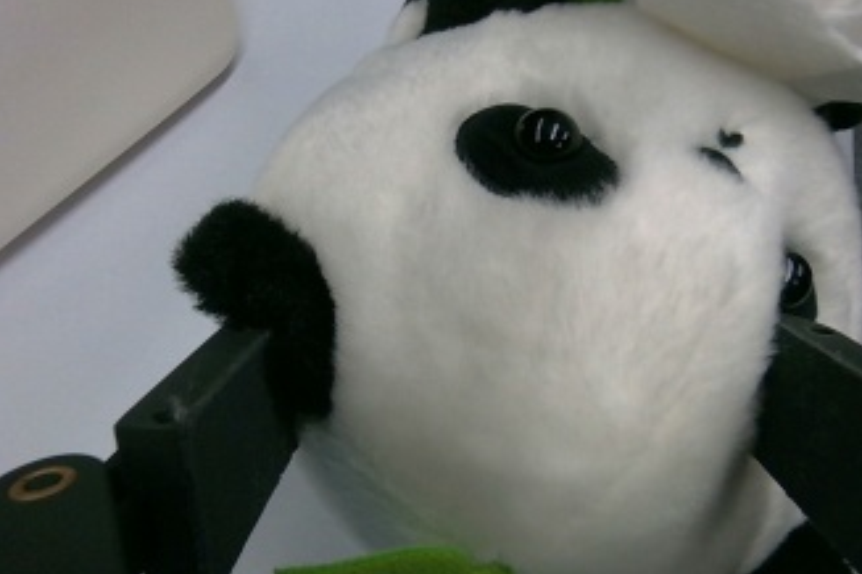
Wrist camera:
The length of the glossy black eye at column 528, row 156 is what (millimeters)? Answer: Estimated 23mm.
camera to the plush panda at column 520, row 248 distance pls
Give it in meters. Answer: Its depth is about 0.085m.
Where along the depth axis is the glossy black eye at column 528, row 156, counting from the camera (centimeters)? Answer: About 8.1cm from the camera.
